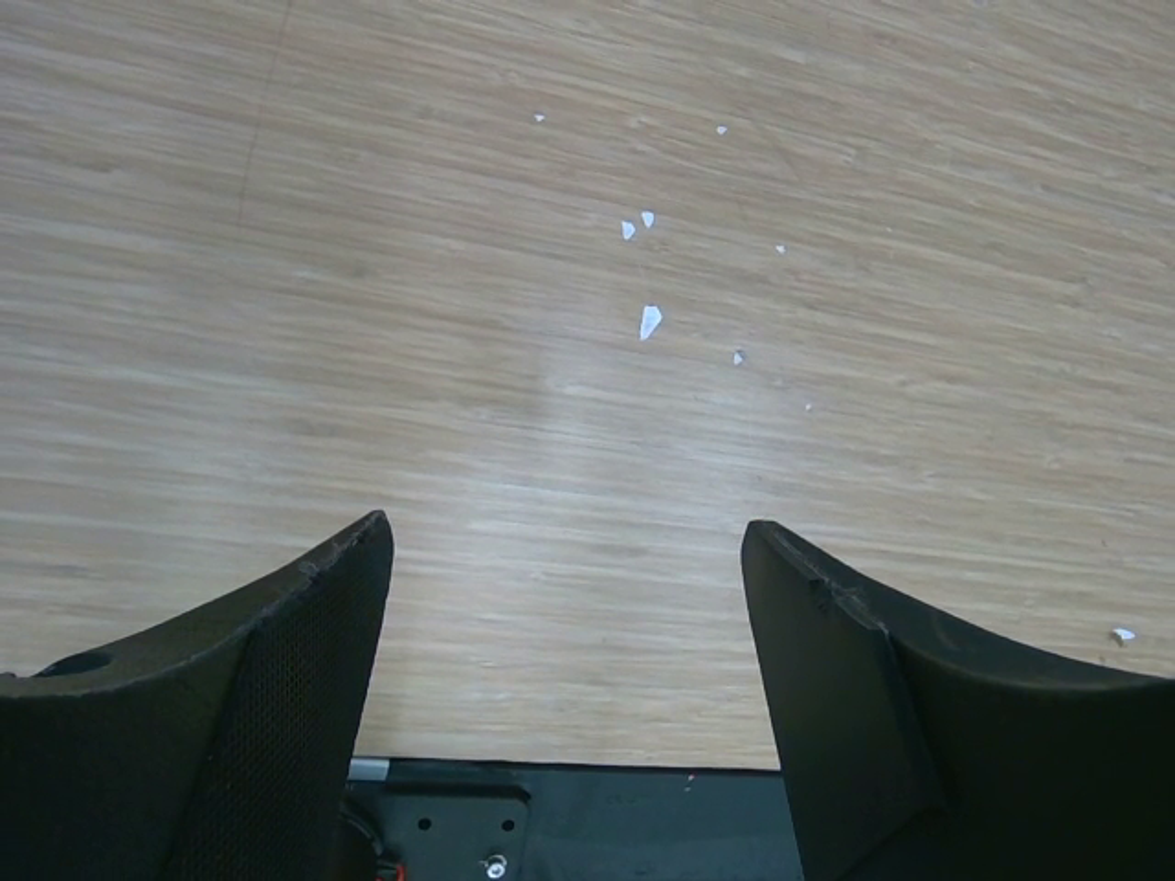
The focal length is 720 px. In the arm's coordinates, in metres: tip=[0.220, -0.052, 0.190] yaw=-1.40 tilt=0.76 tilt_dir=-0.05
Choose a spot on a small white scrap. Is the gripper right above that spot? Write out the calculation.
Small white scrap: pixel (650, 316)
Where the gripper would land: (496, 430)
Offset right in the picture ≈ 0.071 m
Offset up in the picture ≈ 0.051 m
Picture right, in the arm's axes = (cos(yaw), sin(yaw)) = (cos(-1.40), sin(-1.40)) = (0.170, -0.985)
Picture up, in the arm's axes = (-sin(yaw), cos(yaw)) = (0.985, 0.170)
Move = offset right × picture right + offset up × picture up = 0.071 × (0.170, -0.985) + 0.051 × (0.985, 0.170) = (0.062, -0.061) m
New position = tip + move = (0.220, -0.052) + (0.062, -0.061) = (0.282, -0.113) m
Length of the move = √(0.062² + (-0.061)²) = 0.087 m
Lined up (within 0.02 m)? 0.087 ≥ 0.02, so no
